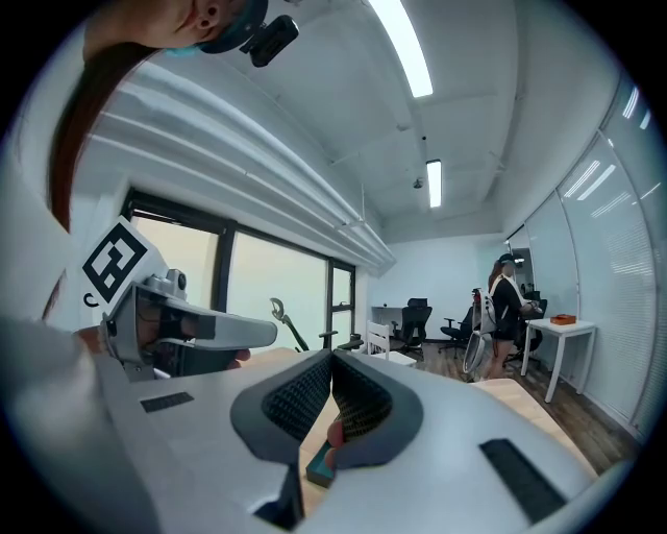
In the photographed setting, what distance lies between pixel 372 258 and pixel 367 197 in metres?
1.387

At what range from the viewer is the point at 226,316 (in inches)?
4.77

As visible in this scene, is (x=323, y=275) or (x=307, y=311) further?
(x=323, y=275)

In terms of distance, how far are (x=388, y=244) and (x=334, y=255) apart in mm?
2242

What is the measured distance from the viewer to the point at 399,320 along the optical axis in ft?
11.899

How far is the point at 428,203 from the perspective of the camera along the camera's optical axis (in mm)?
3346

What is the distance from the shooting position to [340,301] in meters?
2.971

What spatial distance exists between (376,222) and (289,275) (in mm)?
2834

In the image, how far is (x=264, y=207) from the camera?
133.1 centimetres

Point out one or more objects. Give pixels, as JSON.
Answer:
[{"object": "green box", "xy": [320, 468]}]

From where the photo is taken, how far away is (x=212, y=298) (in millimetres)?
1150

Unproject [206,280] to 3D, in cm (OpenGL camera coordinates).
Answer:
(-110.1, -8.9, -113.7)

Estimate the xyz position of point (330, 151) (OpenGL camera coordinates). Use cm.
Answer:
(-5.5, 184.2, -211.5)

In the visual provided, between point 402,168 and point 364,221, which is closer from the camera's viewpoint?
point 364,221

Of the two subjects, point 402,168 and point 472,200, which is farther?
point 472,200

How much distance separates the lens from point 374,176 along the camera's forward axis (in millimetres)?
2704

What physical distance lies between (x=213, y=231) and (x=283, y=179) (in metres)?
0.768

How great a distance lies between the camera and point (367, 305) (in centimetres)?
330.9
